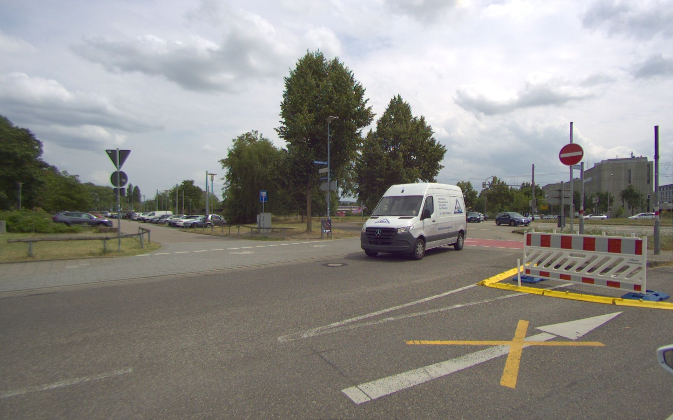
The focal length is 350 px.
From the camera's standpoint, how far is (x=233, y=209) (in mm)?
46515

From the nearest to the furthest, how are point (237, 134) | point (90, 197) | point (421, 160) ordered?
point (421, 160) < point (90, 197) < point (237, 134)

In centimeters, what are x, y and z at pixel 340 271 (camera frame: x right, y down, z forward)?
(4, 138, 842)

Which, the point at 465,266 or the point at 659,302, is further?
the point at 465,266

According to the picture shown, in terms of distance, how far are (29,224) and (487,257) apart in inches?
1153

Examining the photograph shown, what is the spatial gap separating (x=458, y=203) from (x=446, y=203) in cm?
146

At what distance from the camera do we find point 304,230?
23459mm

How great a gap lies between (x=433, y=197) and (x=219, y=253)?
800 centimetres

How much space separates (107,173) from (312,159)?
10.2 m

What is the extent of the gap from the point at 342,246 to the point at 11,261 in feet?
34.7

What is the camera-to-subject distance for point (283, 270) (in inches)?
346

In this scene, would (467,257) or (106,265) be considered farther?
(467,257)

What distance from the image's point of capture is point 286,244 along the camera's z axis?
15442mm

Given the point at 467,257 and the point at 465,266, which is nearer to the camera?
the point at 465,266

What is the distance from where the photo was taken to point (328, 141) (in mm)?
22539

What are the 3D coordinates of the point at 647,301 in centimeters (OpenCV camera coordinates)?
(502, 139, 561)

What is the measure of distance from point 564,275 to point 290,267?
6.32 metres

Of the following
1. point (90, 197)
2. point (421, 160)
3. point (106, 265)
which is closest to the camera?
point (106, 265)

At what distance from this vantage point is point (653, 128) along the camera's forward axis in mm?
12959

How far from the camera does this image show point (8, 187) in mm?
59002

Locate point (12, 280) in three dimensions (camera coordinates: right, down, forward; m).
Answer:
(-7.17, 1.44, 7.58)

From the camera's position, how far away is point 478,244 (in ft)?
51.1

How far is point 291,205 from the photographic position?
4086 cm
